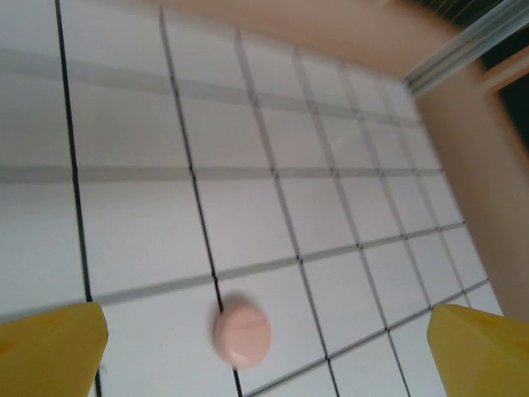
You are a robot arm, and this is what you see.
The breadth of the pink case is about 49 millimetres.
